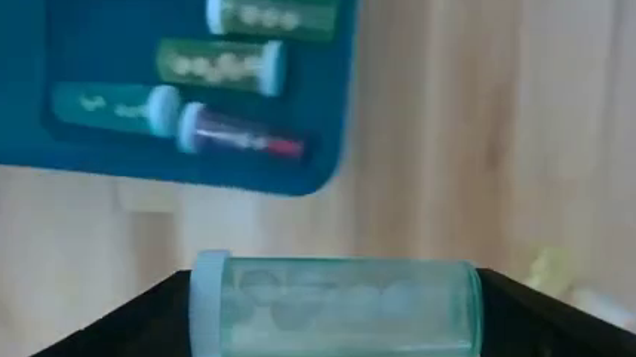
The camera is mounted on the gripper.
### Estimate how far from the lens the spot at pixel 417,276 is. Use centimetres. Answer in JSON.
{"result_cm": 10.3}

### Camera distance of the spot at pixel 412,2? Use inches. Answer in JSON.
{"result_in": 9.9}

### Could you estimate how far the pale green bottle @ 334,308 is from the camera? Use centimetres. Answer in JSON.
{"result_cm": 9.9}

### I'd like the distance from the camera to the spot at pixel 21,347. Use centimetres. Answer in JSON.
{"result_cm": 27.5}

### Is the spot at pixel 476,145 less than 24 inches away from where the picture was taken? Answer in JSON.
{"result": true}

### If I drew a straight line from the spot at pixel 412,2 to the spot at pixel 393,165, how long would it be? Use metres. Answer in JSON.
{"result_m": 0.083}

